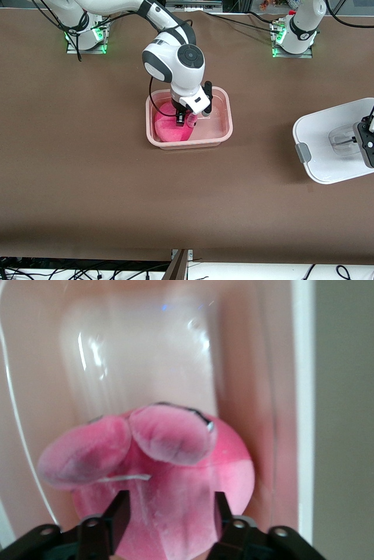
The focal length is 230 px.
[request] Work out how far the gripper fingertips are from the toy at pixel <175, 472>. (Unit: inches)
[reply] 0.9
